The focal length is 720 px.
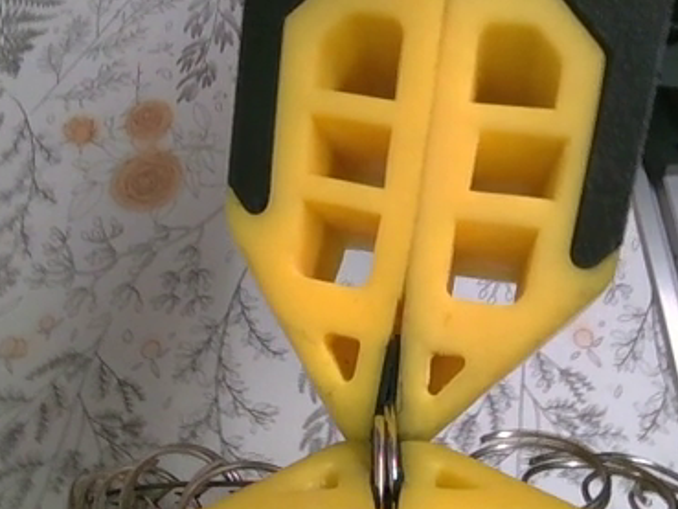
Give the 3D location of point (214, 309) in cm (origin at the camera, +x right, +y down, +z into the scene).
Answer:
(-6.0, 2.6, 35.1)

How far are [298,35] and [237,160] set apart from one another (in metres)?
0.018

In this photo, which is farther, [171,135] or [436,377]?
[171,135]

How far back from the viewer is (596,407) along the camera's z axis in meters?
0.314

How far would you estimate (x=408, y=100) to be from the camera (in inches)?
3.46

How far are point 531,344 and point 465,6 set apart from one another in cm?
4.3

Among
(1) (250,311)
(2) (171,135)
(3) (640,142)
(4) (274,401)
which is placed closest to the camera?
(3) (640,142)

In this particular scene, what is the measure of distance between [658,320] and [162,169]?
0.869 ft

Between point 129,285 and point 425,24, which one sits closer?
point 425,24

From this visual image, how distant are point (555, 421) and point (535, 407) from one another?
1.0 centimetres

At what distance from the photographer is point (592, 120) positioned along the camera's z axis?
3.32 inches

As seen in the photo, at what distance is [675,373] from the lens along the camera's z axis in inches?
12.54

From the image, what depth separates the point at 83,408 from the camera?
333 millimetres

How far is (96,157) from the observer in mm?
399

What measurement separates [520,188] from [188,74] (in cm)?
35.8

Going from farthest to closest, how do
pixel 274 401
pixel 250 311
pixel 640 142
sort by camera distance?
1. pixel 250 311
2. pixel 274 401
3. pixel 640 142

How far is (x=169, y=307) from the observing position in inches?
13.92

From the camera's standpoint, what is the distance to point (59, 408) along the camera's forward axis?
0.334 metres

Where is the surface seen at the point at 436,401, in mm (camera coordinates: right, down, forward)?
(13, 19, 93)

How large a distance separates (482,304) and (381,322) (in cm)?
1.3

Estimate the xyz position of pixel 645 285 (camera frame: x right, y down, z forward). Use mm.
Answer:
(148, 15, 339)

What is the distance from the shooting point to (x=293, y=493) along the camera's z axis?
0.257 ft

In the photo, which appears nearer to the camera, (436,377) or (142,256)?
(436,377)
